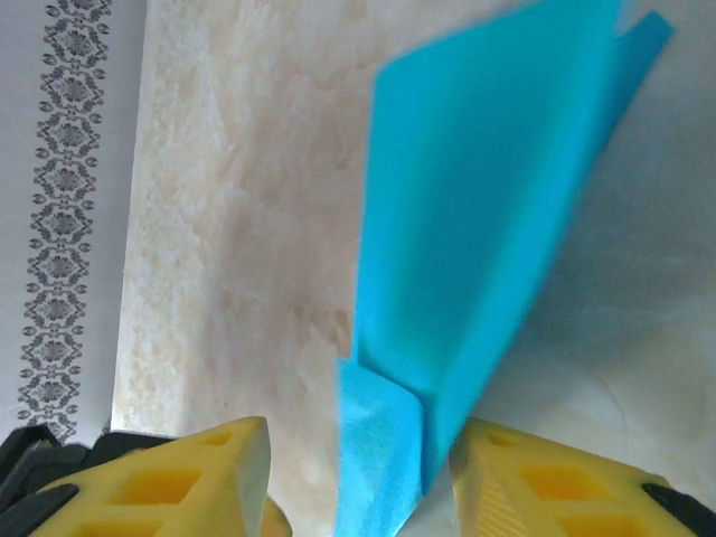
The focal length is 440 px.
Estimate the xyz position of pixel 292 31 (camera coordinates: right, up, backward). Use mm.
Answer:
(-37, 136, -246)

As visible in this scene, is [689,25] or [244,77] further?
[244,77]

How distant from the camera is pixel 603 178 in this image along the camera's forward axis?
11.1cm

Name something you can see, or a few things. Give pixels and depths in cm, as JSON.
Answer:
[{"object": "paper", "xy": [481, 225], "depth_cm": 13.4}]

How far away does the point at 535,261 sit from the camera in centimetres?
12.2

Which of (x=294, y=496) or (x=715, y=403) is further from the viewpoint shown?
(x=294, y=496)

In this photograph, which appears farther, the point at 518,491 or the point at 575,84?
the point at 575,84

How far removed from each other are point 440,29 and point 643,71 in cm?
7.7

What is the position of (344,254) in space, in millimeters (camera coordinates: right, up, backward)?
(-6, 8, -197)

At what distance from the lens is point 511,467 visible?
0.07 metres

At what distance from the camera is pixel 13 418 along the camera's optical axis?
1.918ft

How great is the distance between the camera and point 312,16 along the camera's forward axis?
229 millimetres

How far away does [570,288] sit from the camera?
11.6 centimetres

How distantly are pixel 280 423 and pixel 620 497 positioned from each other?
19.7cm

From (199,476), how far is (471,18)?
154mm

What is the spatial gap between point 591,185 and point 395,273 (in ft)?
0.24

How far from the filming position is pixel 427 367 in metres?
0.15

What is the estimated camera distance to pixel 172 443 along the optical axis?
0.08 m
